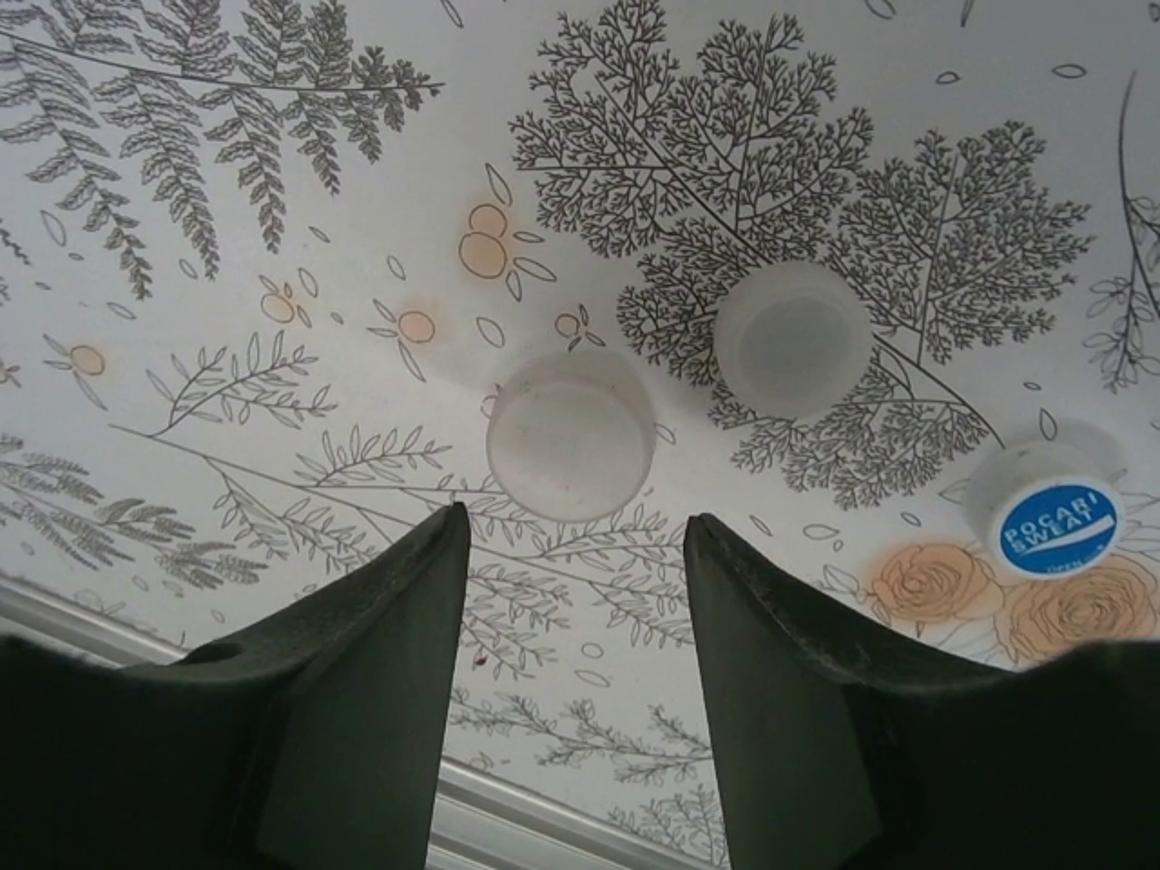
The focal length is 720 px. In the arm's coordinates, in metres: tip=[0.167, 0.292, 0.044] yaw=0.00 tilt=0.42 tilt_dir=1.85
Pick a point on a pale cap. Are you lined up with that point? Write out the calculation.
Pale cap: pixel (571, 437)
Where the gripper would land: (588, 470)
Error right in the picture ≈ -0.004 m
Error up in the picture ≈ 0.007 m
Picture right, in the arm's axes = (cos(yaw), sin(yaw)) = (cos(0.00), sin(0.00)) = (1.000, 0.000)
Picture up, in the arm's axes = (-sin(yaw), cos(yaw)) = (0.000, 1.000)
Move = error right · picture right + error up · picture up = -0.004 · (1.000, 0.000) + 0.007 · (0.000, 1.000) = (-0.004, 0.007) m
Target = tip + move = (0.167, 0.292) + (-0.004, 0.007) = (0.163, 0.299) m
Distance to move = √((-0.004)² + 0.007²) = 0.008 m
Lined up (within 0.02 m)? 0.008 < 0.02, so yes
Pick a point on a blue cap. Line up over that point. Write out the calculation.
Blue cap: pixel (1055, 526)
Where the gripper would land: (588, 470)
Error right in the picture ≈ 0.106 m
Error up in the picture ≈ -0.007 m
Picture right, in the arm's axes = (cos(yaw), sin(yaw)) = (cos(0.00), sin(0.00)) = (1.000, 0.000)
Picture up, in the arm's axes = (-sin(yaw), cos(yaw)) = (0.000, 1.000)
Move = error right · picture right + error up · picture up = 0.106 · (1.000, 0.000) + (-0.007) · (0.000, 1.000) = (0.106, -0.007) m
Target = tip + move = (0.167, 0.292) + (0.106, -0.007) = (0.273, 0.285) m
Distance to move = √(0.106² + (-0.007)²) = 0.106 m
Lined up to begin with (within 0.02 m)? 0.106 ≥ 0.02, so no
